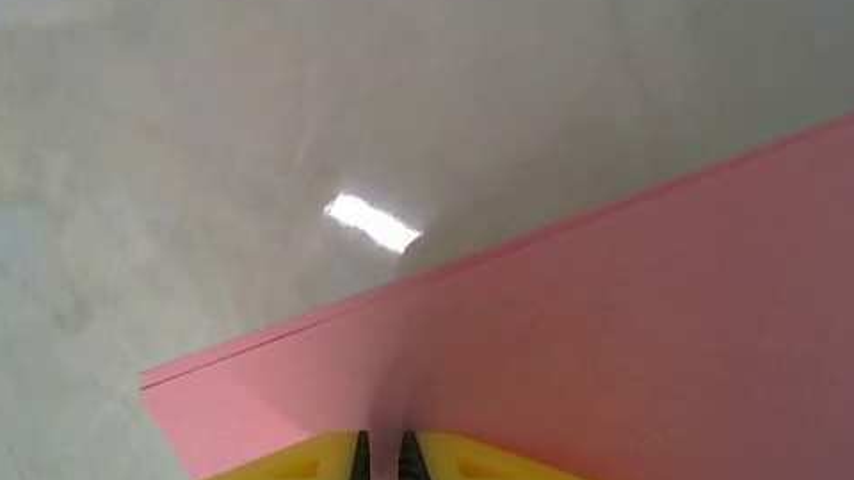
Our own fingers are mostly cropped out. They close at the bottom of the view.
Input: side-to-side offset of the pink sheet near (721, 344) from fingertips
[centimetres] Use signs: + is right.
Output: 3.2
